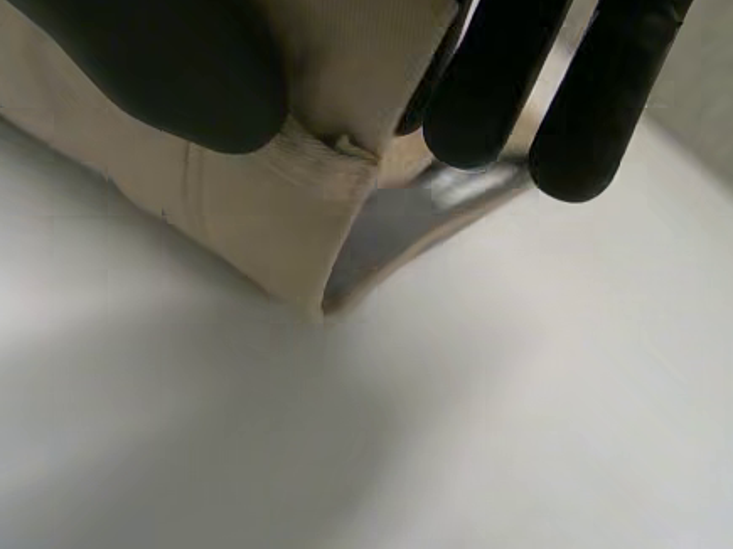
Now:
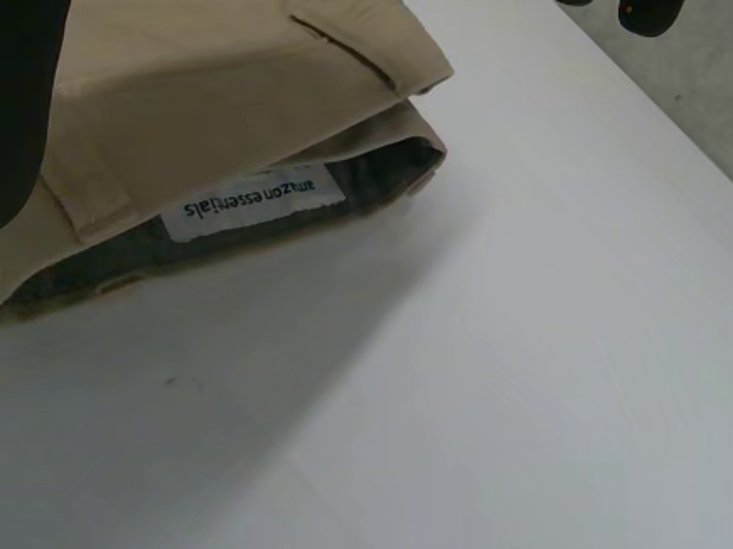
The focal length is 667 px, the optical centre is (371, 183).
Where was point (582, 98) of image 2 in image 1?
out of view
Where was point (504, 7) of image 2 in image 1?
[717, 229]
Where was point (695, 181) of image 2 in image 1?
out of view
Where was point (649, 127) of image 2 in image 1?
out of view
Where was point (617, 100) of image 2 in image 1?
out of view
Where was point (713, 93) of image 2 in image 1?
out of view
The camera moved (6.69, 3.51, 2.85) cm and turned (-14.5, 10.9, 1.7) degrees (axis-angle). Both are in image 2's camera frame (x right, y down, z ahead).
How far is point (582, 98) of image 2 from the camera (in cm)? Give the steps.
Same point in image 1: out of view, so can't triangulate
Estimated depth ≈ 55.0 cm
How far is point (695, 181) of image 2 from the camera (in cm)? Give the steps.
Same point in image 1: out of view, so can't triangulate
Estimated depth ≈ 57.5 cm
